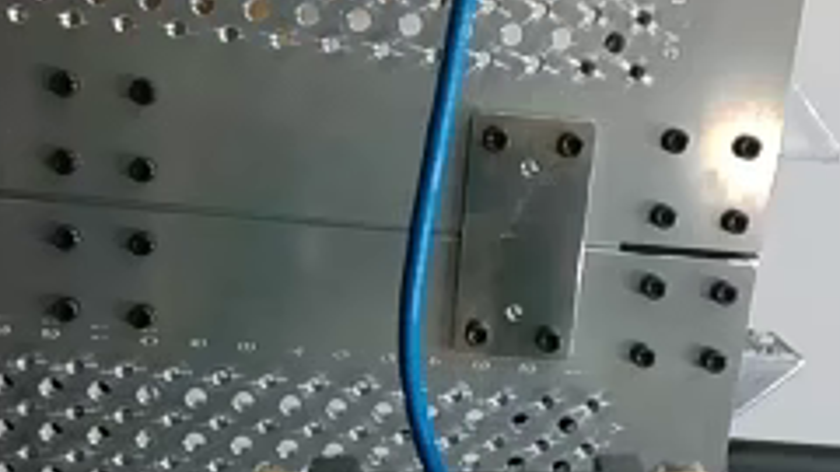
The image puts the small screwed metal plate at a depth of 42.9 centimeters.
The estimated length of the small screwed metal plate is 9.7 centimeters.
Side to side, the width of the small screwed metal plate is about 4.9 centimeters.
